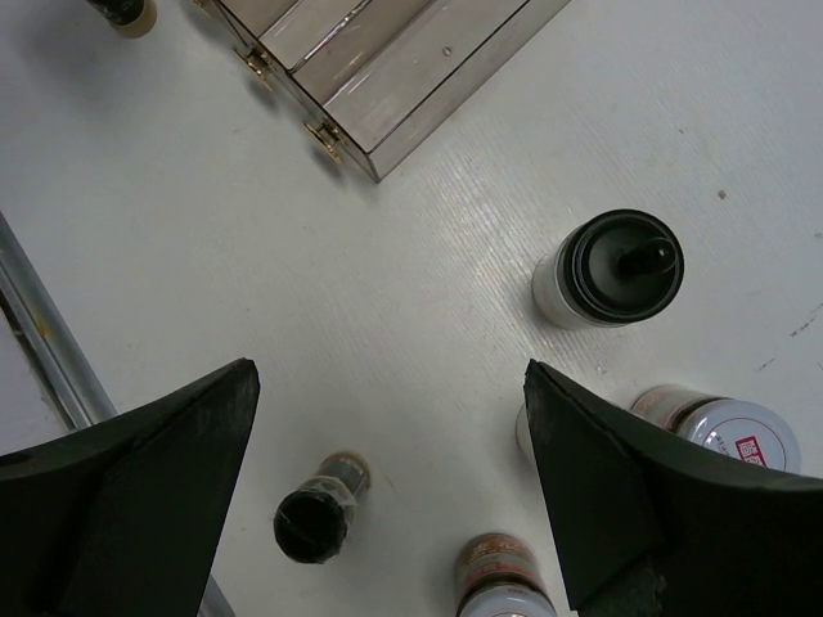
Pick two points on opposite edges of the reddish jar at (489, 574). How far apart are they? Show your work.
Real size ≈ 5.7 cm
Endpoints: (454, 574), (538, 574)
Apparent size = 538 - 454 = 84 px
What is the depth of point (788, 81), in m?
0.369
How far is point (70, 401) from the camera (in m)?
0.401
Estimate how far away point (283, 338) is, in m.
0.389
